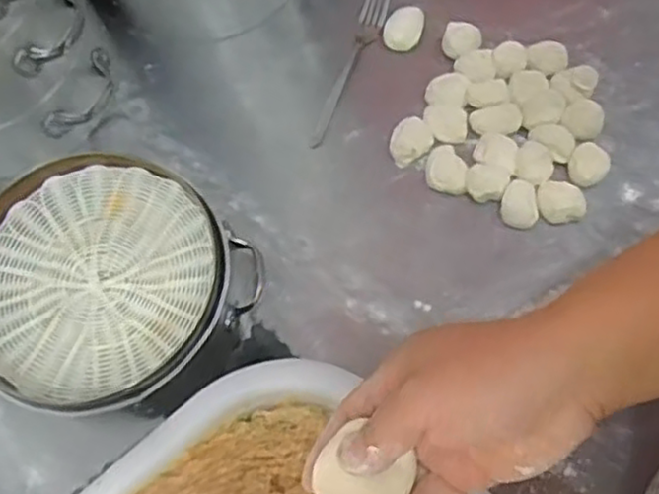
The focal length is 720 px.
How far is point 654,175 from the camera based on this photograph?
0.570 meters

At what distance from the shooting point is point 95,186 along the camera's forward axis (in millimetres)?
575

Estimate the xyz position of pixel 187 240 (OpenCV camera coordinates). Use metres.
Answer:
(-0.102, -0.004, 0.548)

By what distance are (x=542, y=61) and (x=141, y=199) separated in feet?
1.135

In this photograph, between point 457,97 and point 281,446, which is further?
point 457,97

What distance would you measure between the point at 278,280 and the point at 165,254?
9.0 cm

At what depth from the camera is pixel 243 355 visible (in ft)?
1.823

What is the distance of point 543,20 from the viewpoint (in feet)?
2.100

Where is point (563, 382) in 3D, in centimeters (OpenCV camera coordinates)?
(9.5, 5.5, 28.2)

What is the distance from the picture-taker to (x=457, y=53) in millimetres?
630

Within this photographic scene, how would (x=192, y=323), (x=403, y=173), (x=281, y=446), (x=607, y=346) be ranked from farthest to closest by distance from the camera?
(x=403, y=173), (x=192, y=323), (x=281, y=446), (x=607, y=346)

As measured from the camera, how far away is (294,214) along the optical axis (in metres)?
0.610

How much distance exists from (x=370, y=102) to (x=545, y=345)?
387 millimetres

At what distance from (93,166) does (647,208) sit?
0.434 m

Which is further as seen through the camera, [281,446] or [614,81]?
[614,81]

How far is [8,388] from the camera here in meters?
0.523

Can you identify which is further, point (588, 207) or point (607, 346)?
point (588, 207)

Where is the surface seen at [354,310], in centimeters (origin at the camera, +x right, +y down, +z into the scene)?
(2.1, 5.0, 56.8)

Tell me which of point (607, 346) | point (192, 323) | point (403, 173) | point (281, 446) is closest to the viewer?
point (607, 346)

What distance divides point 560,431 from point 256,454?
0.193 m

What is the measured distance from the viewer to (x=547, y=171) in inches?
22.54

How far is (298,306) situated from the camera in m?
0.576

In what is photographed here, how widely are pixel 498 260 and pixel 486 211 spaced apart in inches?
1.69
